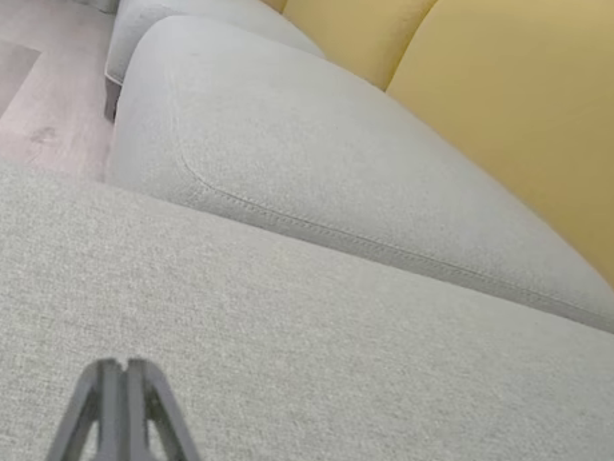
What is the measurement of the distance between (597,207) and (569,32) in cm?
35.6

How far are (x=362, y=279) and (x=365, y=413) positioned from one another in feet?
0.52

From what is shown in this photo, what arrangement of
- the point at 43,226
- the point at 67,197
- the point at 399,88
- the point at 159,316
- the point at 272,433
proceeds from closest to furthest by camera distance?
1. the point at 272,433
2. the point at 159,316
3. the point at 43,226
4. the point at 67,197
5. the point at 399,88

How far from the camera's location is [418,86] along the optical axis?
1.59 metres

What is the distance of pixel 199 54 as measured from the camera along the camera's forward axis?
110.0cm

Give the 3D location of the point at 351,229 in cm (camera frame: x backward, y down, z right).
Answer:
(-66.9, 0.0, 4.0)

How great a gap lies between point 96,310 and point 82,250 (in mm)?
52

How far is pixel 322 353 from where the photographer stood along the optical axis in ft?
1.01

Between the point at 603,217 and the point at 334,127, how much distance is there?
37.5cm

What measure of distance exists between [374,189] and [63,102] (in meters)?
1.31

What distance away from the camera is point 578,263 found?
2.816ft

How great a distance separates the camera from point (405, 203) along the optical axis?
740 mm

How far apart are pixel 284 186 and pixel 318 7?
1.82m

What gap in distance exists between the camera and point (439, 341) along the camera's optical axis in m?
0.38

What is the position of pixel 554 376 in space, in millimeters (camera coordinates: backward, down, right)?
(-405, 83, 135)

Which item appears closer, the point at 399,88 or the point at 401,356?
the point at 401,356

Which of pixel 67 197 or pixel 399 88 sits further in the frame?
pixel 399 88

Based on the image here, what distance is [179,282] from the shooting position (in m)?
0.32

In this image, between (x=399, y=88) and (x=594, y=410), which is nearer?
(x=594, y=410)

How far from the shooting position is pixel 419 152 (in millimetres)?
957

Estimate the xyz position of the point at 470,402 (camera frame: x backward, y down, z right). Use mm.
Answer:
(-328, 81, 75)

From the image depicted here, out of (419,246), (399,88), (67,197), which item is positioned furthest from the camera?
(399,88)

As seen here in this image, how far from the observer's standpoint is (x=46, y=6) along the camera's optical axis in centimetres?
289.7
